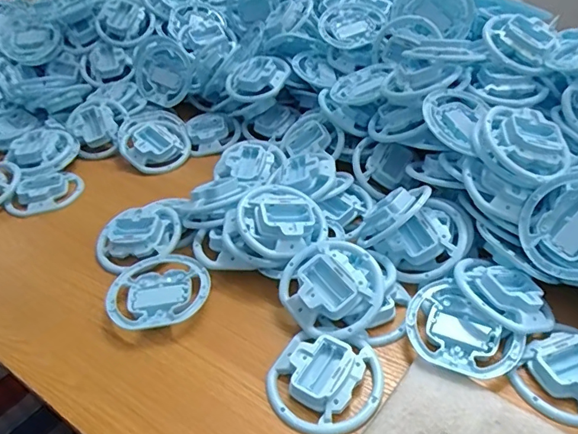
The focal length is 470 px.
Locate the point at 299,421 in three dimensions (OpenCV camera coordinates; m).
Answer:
(0.009, 0.173, 0.396)

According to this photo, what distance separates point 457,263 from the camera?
478mm

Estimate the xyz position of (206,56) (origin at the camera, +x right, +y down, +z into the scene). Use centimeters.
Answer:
(-12.8, -25.0, 73.4)

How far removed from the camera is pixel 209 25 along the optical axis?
836 millimetres

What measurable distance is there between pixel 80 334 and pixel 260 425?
21.7 cm

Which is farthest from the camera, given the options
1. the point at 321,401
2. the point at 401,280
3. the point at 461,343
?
the point at 401,280

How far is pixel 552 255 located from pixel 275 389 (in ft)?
0.98

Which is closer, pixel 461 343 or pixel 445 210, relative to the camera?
pixel 461 343

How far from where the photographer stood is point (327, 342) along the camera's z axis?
43.3 cm

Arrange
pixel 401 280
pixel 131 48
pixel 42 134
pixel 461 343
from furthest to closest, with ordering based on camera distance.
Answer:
pixel 131 48 > pixel 42 134 > pixel 401 280 > pixel 461 343

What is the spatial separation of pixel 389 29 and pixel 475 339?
45.4cm

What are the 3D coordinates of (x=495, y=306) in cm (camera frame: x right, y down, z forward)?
(19.8, 8.6, 44.0)

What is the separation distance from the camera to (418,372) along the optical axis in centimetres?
41.8

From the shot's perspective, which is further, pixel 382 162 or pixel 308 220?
pixel 382 162

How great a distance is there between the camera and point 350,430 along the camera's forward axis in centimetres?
39.0

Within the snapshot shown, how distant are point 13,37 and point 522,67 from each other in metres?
0.86

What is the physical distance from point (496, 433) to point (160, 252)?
39.4cm

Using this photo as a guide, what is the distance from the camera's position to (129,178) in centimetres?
71.7

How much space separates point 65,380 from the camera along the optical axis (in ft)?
1.46

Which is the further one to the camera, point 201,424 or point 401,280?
point 401,280

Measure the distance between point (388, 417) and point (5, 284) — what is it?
1.490ft

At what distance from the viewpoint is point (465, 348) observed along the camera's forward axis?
434mm

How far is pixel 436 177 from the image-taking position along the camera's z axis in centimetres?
54.2
